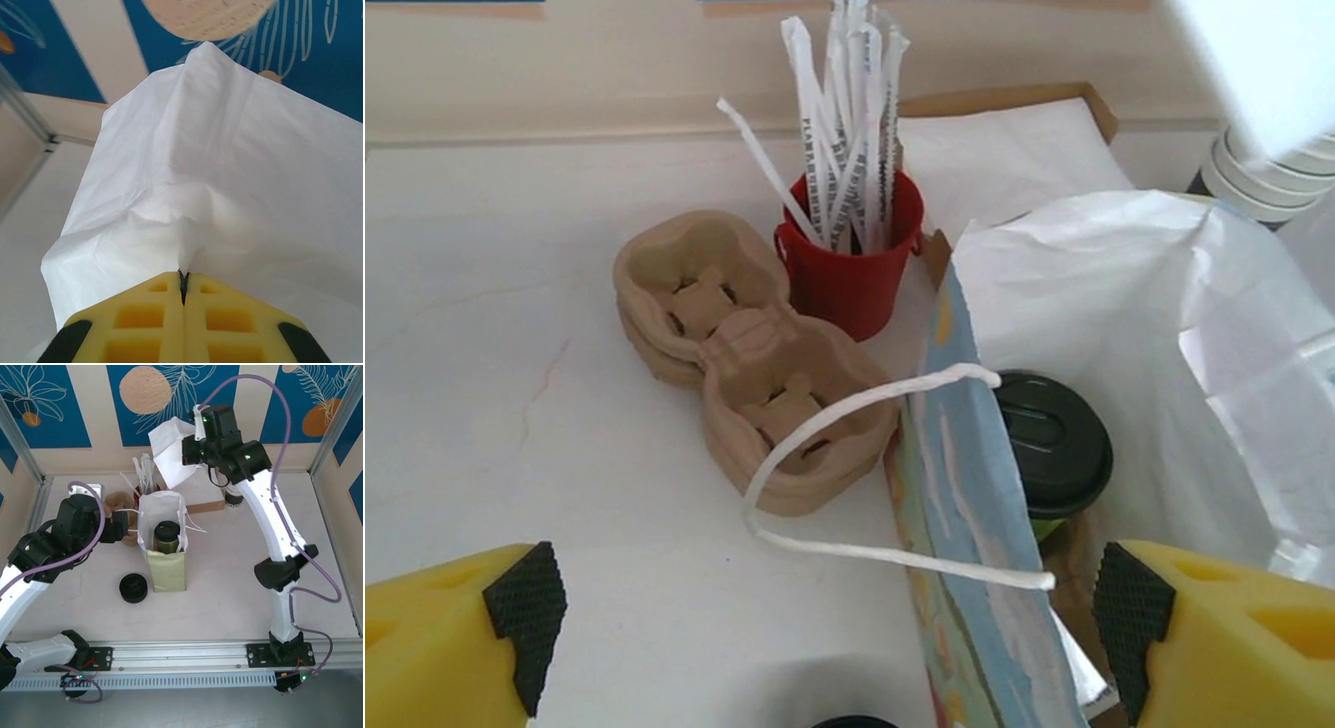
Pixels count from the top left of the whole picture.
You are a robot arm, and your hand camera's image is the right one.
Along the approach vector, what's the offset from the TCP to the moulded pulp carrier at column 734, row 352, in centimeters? 28.8 cm in the pointing direction.
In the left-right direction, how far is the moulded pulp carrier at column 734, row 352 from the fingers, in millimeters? 55 mm to the left, approximately.
